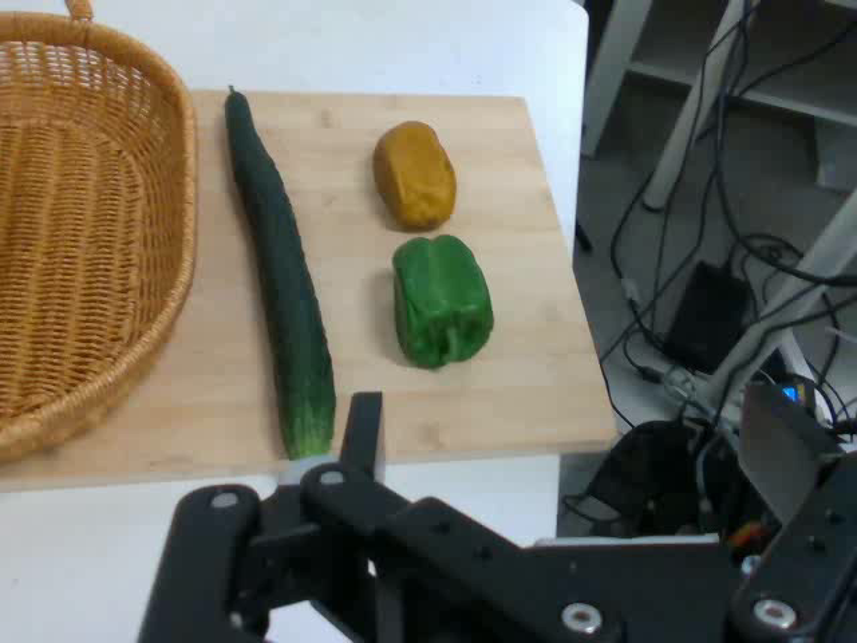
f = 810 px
Measure the width of the green pepper from the image. Answer: Approximately 6.5 cm
What distance is the green pepper from the camera at? Answer: Approximately 54.1 cm
